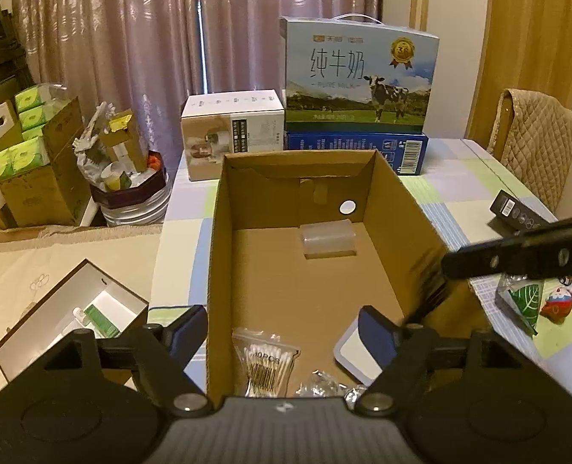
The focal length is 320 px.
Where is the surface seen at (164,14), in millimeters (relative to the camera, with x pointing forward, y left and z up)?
(1152, 564, 1015)

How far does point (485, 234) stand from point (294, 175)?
0.35 metres

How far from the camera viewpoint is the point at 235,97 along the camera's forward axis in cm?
57.4

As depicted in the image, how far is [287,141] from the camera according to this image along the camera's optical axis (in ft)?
1.82

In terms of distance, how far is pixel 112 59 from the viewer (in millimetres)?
1233

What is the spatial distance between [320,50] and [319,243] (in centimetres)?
30.6

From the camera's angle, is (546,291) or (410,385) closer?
(410,385)

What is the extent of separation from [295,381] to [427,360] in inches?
10.06

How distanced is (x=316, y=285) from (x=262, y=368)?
143 mm

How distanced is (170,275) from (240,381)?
188mm

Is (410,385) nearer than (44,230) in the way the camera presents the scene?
Yes

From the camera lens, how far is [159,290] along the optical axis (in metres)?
0.39

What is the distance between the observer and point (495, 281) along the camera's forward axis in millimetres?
403

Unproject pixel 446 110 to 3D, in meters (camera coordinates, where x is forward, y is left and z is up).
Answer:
(0.877, -0.515, 0.391)

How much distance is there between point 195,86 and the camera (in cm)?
137.7

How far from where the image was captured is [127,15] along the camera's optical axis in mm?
1103

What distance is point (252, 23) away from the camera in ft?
4.02

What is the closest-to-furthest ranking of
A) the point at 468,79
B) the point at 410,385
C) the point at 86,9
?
the point at 410,385, the point at 468,79, the point at 86,9

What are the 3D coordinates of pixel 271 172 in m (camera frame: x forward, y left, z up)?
(0.420, 0.019, 0.080)

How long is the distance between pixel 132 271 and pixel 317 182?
0.58m

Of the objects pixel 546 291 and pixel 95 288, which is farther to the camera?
pixel 95 288

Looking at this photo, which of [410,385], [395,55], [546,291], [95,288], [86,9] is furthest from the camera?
[86,9]

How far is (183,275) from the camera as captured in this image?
16.10 inches
